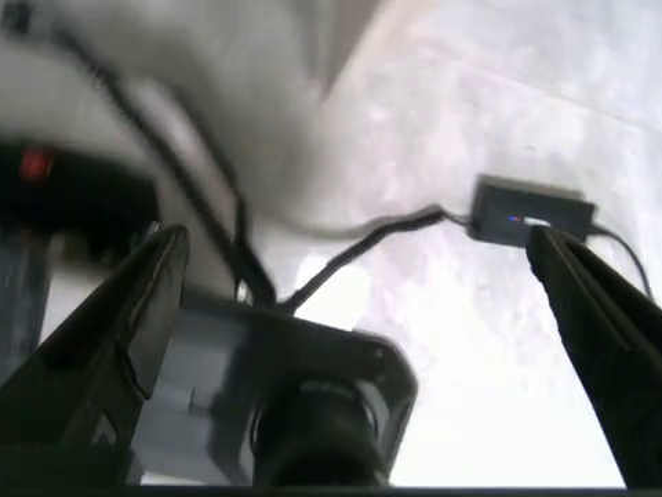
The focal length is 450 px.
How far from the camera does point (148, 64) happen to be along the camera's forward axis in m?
0.701

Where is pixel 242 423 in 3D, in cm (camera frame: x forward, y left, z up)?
(33.6, 6.6, -13.0)

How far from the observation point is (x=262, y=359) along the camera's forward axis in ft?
1.087

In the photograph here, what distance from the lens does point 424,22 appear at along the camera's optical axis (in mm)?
726

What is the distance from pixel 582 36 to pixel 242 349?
77.5 centimetres

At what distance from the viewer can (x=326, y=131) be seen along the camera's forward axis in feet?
2.459

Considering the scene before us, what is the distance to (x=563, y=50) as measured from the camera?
0.756 m

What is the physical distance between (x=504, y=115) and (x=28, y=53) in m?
0.687

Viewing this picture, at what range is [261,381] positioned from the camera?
0.332 m

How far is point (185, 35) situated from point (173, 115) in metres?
0.272

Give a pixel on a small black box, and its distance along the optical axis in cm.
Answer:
(534, 209), 76.3 cm

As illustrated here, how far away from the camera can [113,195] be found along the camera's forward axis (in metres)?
0.514

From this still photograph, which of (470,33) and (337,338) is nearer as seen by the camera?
(337,338)

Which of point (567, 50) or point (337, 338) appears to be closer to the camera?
point (337, 338)

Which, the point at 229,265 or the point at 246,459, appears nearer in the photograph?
the point at 246,459

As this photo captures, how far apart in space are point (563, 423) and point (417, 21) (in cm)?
82.9

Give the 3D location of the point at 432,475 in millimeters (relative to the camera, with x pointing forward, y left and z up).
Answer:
(936, -210, -471)

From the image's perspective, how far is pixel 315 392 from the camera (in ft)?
1.078
